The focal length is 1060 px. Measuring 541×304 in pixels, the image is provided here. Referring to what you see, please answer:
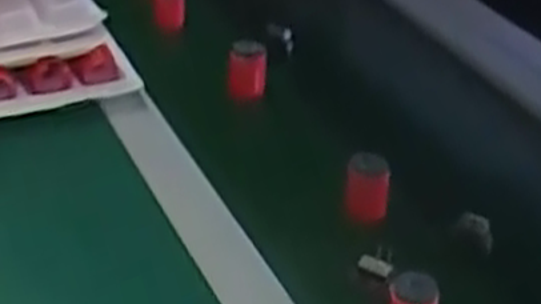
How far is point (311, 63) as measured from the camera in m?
0.984

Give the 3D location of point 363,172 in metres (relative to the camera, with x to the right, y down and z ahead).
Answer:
(0.064, 0.014, 0.729)

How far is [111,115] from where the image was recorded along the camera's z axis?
0.839 m

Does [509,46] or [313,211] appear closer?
[509,46]

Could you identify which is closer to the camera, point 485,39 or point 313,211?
point 485,39

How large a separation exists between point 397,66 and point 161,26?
23.4 cm

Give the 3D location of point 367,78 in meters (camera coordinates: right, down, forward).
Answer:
(0.090, -0.069, 0.982)

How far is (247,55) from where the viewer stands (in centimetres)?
89.0

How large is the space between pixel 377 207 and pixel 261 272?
121mm

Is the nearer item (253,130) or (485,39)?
(485,39)

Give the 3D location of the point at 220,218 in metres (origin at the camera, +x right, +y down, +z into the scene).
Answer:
(-0.040, 0.053, 0.853)

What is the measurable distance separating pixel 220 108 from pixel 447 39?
0.802ft

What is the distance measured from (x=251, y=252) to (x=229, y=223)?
0.098 ft

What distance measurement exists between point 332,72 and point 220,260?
0.747 feet

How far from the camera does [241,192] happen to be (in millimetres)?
1021

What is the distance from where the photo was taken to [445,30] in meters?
0.912

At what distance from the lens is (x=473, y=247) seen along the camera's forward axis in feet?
2.390

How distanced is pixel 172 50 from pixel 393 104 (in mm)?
225

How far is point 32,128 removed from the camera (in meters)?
0.790

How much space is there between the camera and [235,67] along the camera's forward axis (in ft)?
2.930

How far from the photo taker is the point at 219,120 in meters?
1.038
